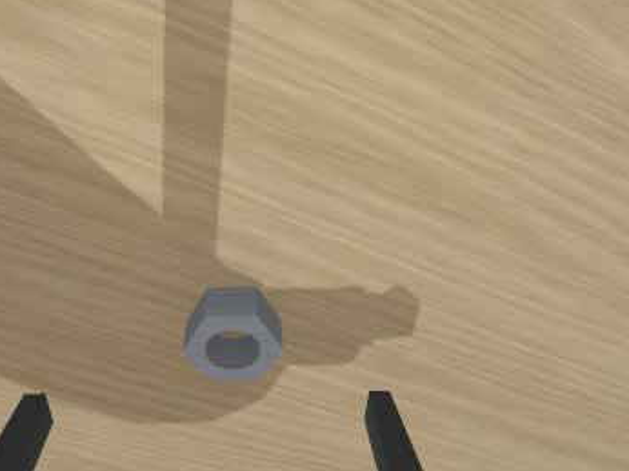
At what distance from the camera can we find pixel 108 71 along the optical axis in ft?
0.440

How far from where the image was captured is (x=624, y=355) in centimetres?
22.4

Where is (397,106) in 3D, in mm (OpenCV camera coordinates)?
(23, -39, 152)

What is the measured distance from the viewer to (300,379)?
21.0 centimetres

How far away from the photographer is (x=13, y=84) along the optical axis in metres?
0.132

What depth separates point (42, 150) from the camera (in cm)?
14.3

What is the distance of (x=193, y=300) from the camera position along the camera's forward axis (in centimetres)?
18.1

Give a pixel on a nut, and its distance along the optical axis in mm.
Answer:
[226,350], 187 mm

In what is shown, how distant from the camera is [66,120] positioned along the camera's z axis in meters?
0.139

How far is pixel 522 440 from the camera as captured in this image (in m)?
0.250

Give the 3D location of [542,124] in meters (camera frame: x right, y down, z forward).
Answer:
(0.069, -0.034, 0.162)
